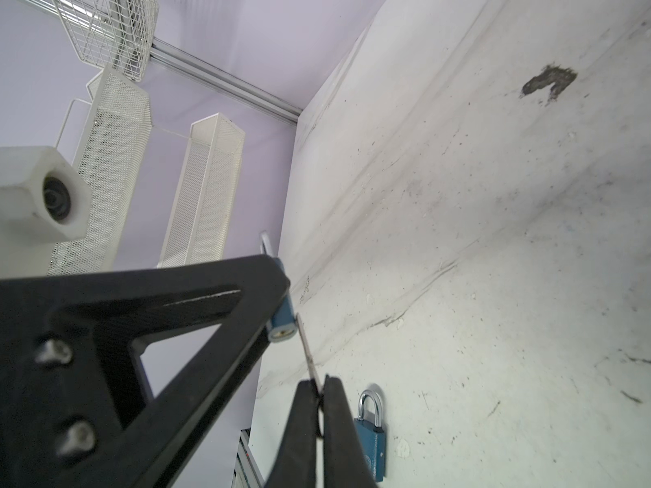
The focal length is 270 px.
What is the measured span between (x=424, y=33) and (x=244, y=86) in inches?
19.08

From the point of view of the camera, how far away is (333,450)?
2.51 inches

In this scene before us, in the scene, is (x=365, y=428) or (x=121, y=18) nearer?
(x=365, y=428)

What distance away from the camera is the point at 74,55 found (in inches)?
19.70

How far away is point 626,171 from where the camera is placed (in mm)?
147

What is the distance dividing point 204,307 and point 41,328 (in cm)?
4.1

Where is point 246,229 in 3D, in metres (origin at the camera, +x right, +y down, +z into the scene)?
(-0.188, -0.034, 0.643)

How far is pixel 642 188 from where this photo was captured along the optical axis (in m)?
0.14

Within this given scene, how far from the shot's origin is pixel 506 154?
0.668 feet

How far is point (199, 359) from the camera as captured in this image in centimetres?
7.7

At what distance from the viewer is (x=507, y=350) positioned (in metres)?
0.18

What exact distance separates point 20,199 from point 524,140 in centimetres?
27.6

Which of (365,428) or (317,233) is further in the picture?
(317,233)

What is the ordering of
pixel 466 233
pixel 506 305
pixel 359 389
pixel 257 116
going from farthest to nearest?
1. pixel 257 116
2. pixel 359 389
3. pixel 466 233
4. pixel 506 305

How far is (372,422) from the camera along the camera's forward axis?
266 mm

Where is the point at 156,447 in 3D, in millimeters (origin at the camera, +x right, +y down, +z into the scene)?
(-40, 45, 64)

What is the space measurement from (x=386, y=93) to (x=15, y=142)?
0.62 m

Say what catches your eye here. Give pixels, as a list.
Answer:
- key [305,346]
